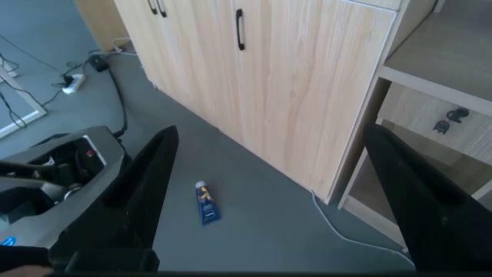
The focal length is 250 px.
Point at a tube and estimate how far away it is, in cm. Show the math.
Location: (207, 204)
Endpoints: (198, 181), (212, 221)
Span in the image = √((212 − 198)² + (221 − 181)²) = 42 px
True span ≈ 18.3 cm
Distance = focal length × true span ÷ span in the image = 250 × 18.3 ÷ 42 = 108.9 cm
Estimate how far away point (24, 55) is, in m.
1.812
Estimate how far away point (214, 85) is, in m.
1.048
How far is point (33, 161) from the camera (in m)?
1.002
